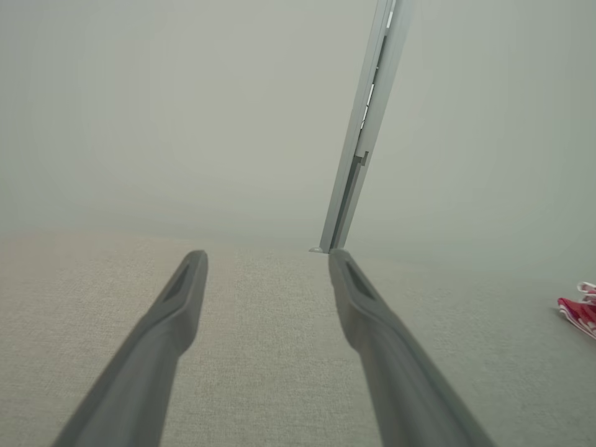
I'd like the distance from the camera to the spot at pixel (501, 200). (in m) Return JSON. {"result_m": 0.811}
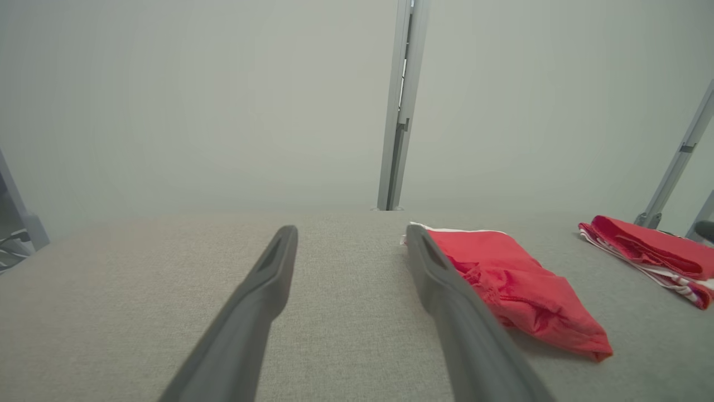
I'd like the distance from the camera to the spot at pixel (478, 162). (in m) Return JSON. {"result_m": 0.792}
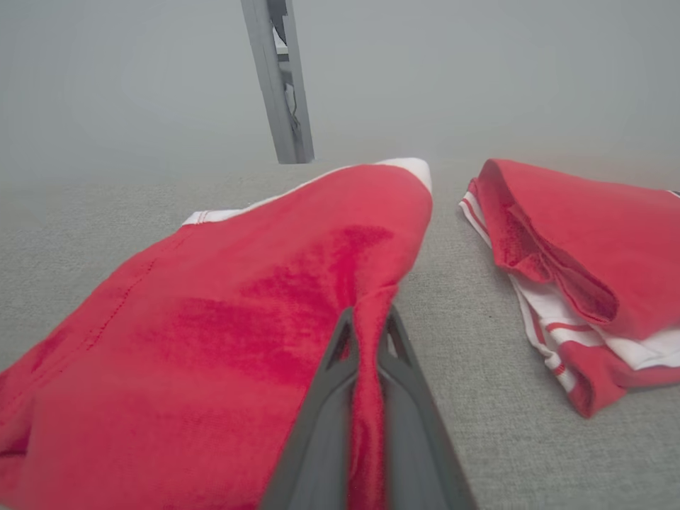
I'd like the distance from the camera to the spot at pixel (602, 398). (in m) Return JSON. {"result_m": 0.133}
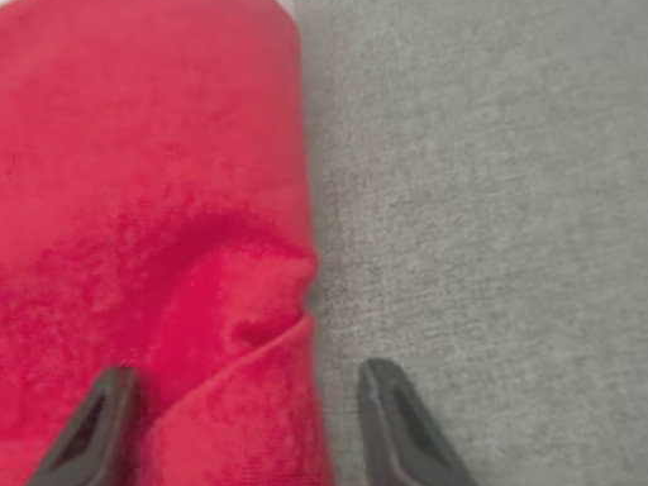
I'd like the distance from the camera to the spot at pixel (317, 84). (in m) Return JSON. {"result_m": 0.143}
